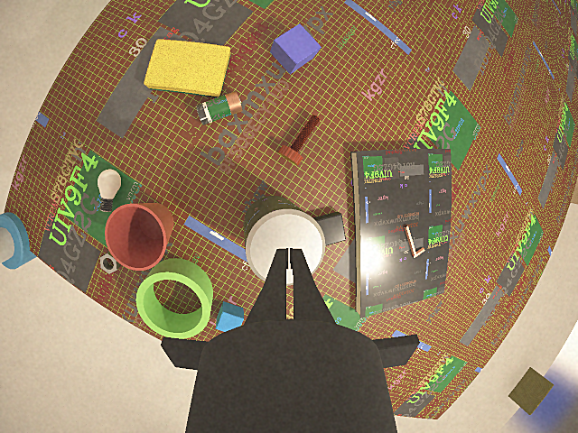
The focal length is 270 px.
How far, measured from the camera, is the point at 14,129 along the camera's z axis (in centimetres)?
69.5

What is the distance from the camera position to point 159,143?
0.302m

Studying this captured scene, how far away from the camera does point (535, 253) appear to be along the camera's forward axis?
1.590 feet

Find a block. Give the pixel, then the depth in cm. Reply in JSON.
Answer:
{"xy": [331, 227], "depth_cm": 34.3}

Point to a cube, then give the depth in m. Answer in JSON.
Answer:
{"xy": [294, 48], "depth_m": 0.271}

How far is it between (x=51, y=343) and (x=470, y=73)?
72.55 inches

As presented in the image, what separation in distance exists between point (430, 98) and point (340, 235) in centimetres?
25.7

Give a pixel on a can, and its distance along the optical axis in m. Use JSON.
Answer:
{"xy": [280, 234], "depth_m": 0.237}

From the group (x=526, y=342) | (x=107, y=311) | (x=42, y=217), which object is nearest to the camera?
(x=42, y=217)

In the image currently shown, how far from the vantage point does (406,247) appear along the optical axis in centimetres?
37.0

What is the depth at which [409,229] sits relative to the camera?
36.5 centimetres

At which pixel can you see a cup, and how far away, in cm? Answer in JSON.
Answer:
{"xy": [138, 234], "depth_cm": 30.2}

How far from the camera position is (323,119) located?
333mm

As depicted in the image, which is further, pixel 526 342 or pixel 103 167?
pixel 526 342

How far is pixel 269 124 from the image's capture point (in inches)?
12.70

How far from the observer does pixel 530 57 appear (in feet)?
1.254

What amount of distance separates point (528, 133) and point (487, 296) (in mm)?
371

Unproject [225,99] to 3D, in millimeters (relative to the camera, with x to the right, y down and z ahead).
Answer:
(-72, -133, 284)

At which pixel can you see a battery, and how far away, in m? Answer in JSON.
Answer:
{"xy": [219, 107], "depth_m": 0.284}

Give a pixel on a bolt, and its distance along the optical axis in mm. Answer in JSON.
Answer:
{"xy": [299, 142], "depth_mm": 315}

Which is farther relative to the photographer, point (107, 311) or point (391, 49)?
point (107, 311)

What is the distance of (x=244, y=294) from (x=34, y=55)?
4.395 feet

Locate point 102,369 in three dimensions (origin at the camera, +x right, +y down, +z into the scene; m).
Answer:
(-0.918, 0.754, 0.967)
